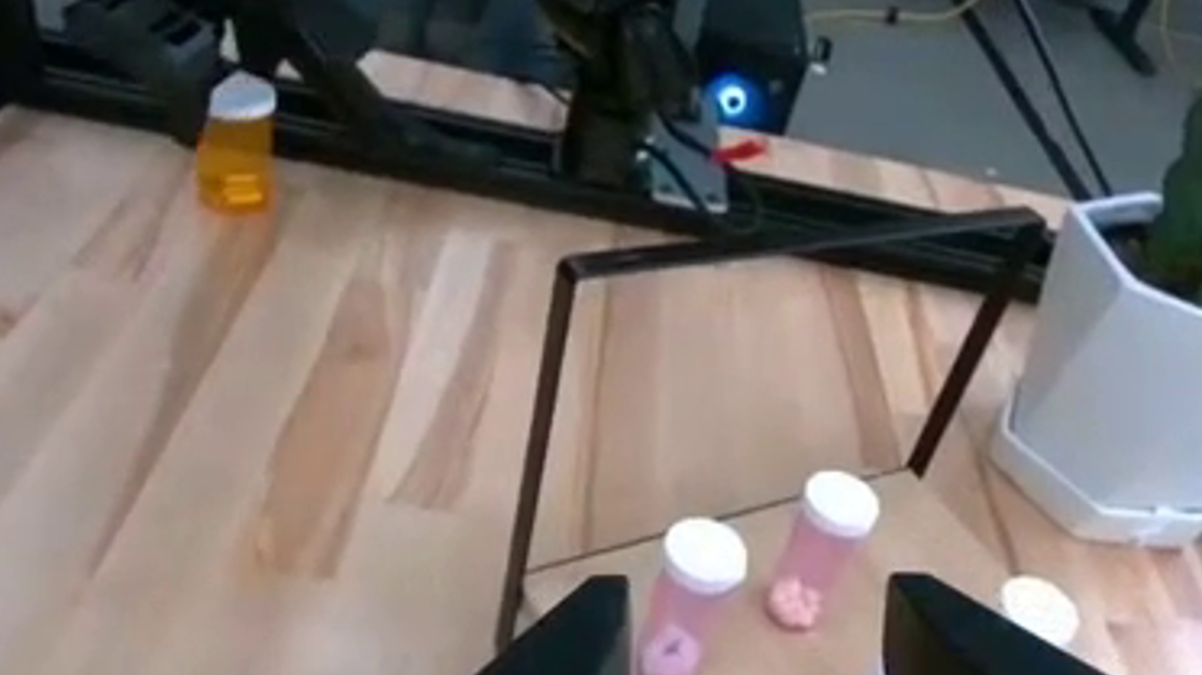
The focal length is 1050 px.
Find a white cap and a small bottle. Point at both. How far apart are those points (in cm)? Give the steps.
White cap: pixel (706, 550), depth ≈ 32.7 cm
Small bottle: pixel (841, 508), depth ≈ 35.5 cm
Offset across the image ≈ 4.8 cm
Depth offset = 35.5 - 32.7 = 2.8 cm
Distance = √(offset across the image² + depth offset²) = √(4.8² + 2.8²) = 5.6 cm
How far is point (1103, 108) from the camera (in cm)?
354.4
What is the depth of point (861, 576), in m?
0.42
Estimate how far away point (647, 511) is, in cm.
48.6
